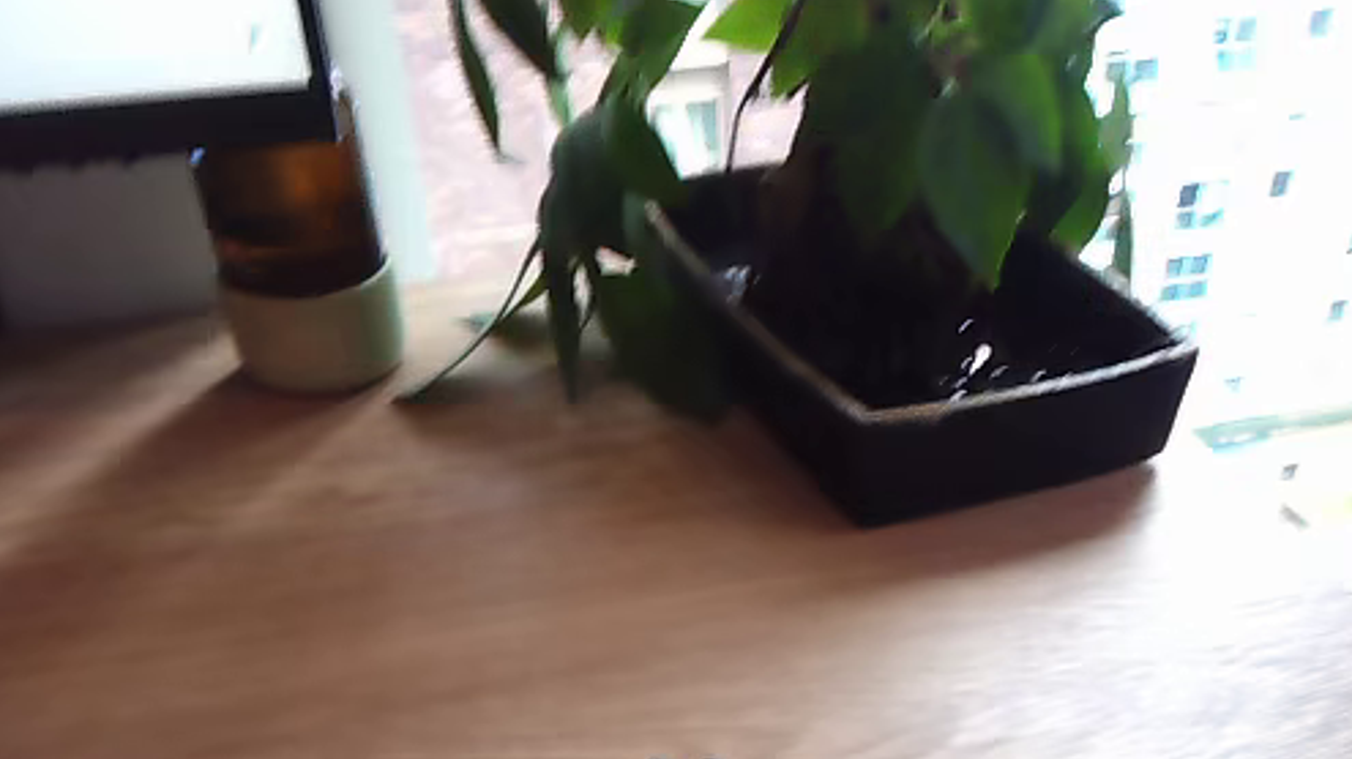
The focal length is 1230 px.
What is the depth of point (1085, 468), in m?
0.38
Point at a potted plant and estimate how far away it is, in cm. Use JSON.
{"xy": [891, 290], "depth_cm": 40.2}
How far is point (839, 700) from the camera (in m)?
0.31
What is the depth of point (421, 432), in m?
0.42
